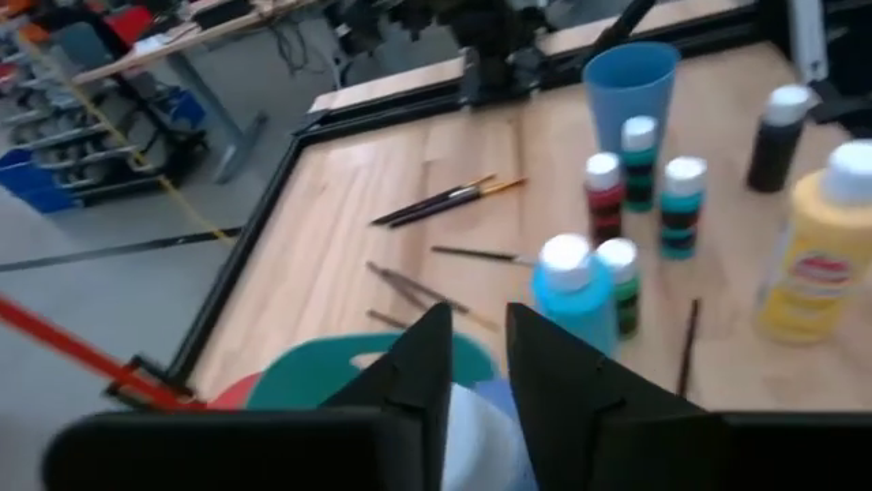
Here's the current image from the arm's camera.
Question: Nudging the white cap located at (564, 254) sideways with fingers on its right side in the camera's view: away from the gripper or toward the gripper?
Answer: Toward the gripper.

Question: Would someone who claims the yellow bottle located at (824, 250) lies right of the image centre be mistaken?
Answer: No.

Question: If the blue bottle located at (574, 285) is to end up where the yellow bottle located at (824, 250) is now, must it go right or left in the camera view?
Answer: Right.

